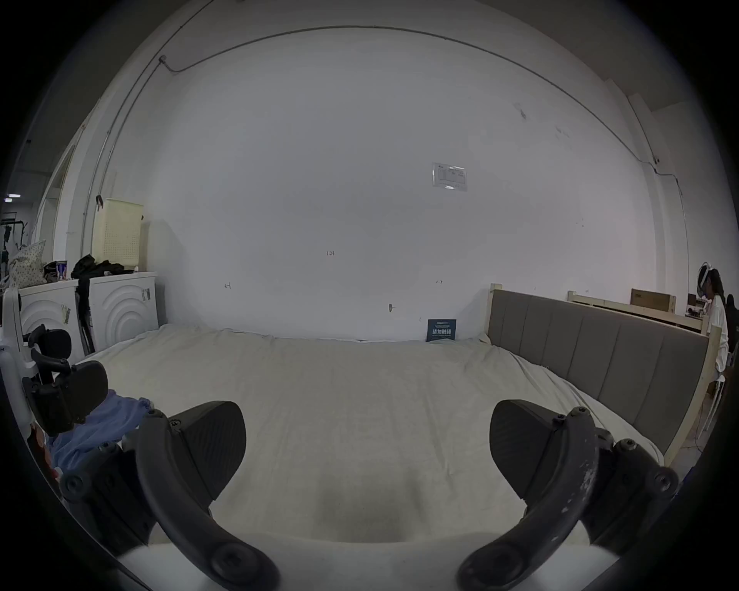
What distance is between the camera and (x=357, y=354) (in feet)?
3.11

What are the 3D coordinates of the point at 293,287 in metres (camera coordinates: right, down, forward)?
(-0.424, -0.048, 1.158)

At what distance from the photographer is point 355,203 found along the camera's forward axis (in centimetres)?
112.1

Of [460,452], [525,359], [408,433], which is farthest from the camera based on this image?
[525,359]

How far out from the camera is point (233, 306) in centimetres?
115.4

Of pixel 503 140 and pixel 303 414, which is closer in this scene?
pixel 303 414

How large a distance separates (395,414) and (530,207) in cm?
152.1

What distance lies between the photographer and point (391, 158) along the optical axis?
3.596 feet

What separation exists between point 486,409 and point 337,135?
4.852ft

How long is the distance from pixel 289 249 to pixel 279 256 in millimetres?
70

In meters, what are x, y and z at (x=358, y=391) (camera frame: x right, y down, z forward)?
(-0.036, 0.290, 0.623)

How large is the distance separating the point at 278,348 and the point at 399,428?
67.9 cm

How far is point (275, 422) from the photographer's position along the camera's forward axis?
17.23 inches

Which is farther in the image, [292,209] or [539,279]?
[539,279]

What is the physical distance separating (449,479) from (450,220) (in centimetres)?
119.8

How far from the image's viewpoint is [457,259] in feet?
3.87

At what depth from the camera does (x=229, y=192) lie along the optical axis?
107.0 centimetres

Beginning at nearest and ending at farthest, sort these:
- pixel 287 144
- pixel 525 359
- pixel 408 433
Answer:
pixel 408 433 → pixel 525 359 → pixel 287 144

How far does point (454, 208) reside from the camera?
1.15 meters

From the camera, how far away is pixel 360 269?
3.816 ft

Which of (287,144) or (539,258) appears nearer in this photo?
(287,144)

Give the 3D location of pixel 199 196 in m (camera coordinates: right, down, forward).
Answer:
(-1.129, -0.665, 1.058)

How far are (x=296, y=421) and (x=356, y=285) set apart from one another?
2.651 ft
